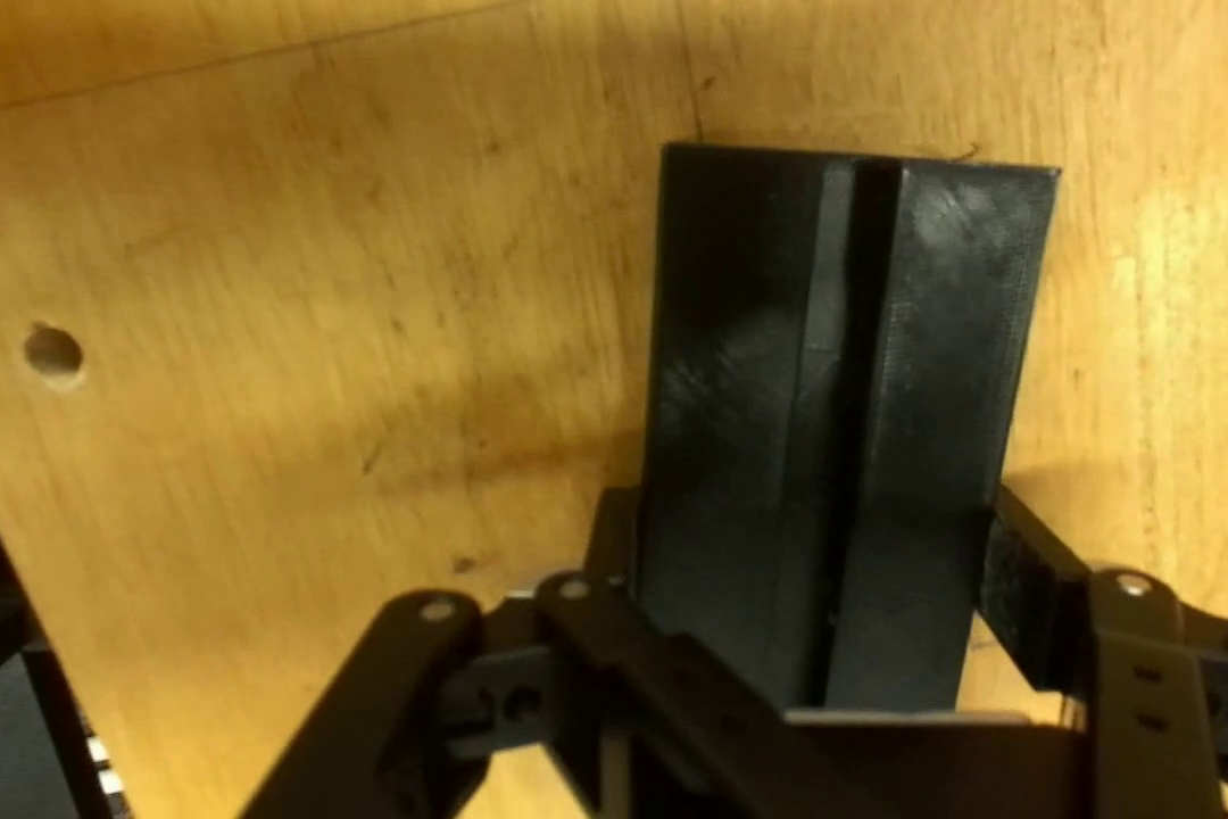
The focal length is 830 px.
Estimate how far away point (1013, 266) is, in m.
0.140
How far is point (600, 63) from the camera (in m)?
0.141
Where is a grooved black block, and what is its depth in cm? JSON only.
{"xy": [851, 263], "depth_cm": 14.1}
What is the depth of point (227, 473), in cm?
15.7
